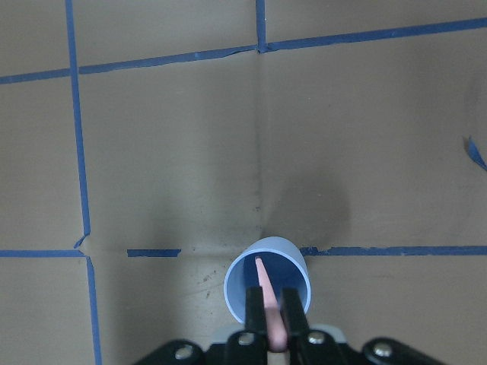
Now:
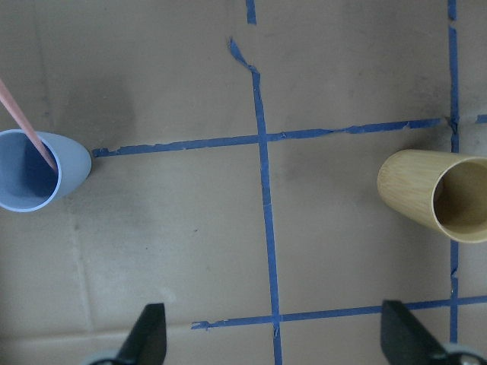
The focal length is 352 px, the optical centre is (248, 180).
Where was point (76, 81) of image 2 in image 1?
[291, 178]
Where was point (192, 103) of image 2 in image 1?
[417, 207]
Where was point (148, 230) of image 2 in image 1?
[353, 338]
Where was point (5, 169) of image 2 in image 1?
[238, 278]
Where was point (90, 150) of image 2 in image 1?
[299, 249]
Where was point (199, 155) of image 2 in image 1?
[420, 263]
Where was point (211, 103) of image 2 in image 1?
[439, 208]
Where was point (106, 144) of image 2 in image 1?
[316, 243]
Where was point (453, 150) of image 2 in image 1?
out of view
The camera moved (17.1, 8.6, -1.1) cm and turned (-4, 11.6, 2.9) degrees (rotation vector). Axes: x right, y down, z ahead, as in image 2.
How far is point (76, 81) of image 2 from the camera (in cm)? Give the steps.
Same point in image 1: (291, 178)
Lens distortion: small
Without the rotation = (291, 178) rotated by (4, -11.6, -2.9) degrees = (219, 153)
Parallax in x = 219 - 76 = 143 px
Pixels from centre = 219 - 248 = -29 px
Depth = (focal length × move right - pixels from centre × move ahead) / parallax = (352 × 17.1 - (-29) × (-1.1)) / 143 = (6019.2 - 31.9) / 143 = 5987.3 / 143 = 41.9 cm
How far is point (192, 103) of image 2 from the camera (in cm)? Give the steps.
Same point in image 1: (417, 207)
Lens distortion: small
Without the rotation = (417, 207) rotated by (4, -11.6, -2.9) degrees = (336, 175)
Parallax in x = 336 - 192 = 144 px
Pixels from centre = 336 - 248 = 88 px
Depth = (focal length × move right - pixels from centre × move ahead) / parallax = (352 × 17.1 - 88 × (-1.1)) / 144 = (6019.2 - (-96.8)) / 144 = 6116 / 144 = 42.5 cm
